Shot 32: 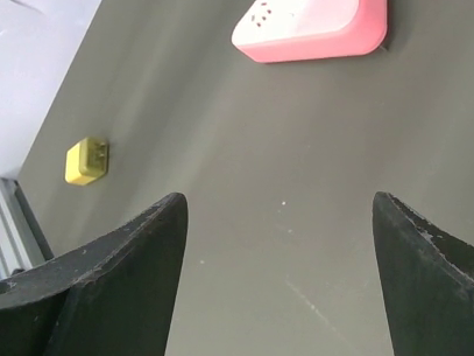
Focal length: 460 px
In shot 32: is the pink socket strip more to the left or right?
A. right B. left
A. right
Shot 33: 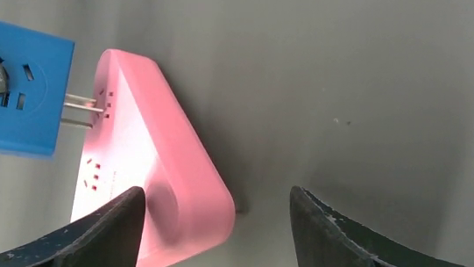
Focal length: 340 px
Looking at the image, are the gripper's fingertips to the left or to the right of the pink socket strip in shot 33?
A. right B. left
A. right
